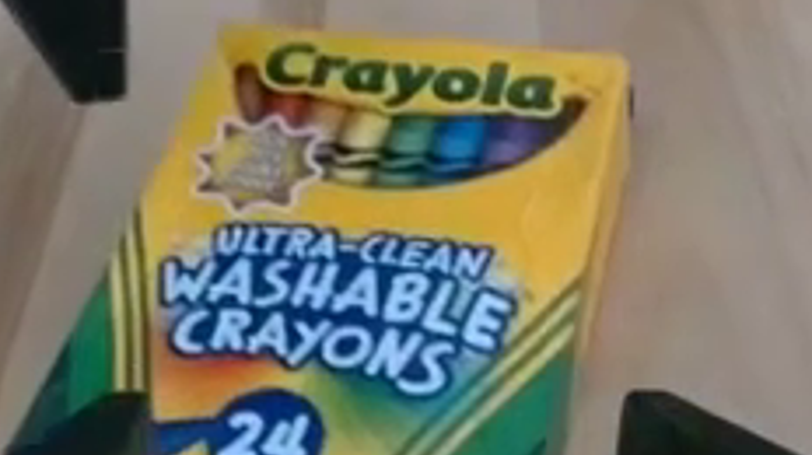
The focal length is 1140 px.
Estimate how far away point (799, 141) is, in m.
0.204
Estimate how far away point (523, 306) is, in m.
0.161
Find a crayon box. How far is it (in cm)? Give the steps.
Pixel: (341, 309)
Endpoints: (102, 281), (571, 379)
Span in the image = sqrt((571 - 102)^2 + (379 - 281)^2) = 479 px
True span: about 7.2 cm
Depth = focal length * true span / span in the image = 1140 * 7.2 / 479 = 17.1 cm
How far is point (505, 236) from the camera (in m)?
0.170
